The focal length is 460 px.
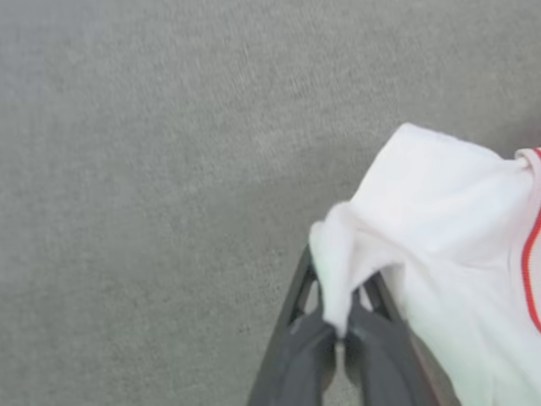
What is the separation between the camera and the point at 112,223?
0.23 metres

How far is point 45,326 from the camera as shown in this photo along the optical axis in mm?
223

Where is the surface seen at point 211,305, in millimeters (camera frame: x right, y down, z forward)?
(-25, 46, 215)

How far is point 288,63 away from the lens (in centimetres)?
25.2

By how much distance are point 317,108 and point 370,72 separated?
0.121 feet

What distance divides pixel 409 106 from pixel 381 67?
0.095 feet

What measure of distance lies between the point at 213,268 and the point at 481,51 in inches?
7.34

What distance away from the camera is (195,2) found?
0.28m

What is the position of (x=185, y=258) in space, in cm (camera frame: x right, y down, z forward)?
(-3.8, 2.5, 22.3)

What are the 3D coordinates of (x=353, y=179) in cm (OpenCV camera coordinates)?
(4.1, -1.2, 22.3)

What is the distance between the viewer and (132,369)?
0.21 metres

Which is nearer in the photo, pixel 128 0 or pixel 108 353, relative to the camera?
pixel 108 353

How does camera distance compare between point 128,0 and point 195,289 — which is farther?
point 128,0

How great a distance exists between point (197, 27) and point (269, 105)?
0.07 metres

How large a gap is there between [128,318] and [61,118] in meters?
0.11

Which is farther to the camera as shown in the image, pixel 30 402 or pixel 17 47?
pixel 17 47

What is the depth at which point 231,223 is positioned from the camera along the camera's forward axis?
0.737 feet

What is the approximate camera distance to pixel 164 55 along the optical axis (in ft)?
0.86

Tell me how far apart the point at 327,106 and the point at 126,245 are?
120mm

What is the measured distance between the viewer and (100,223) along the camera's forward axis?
0.23 m

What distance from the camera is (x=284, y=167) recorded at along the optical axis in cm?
23.0
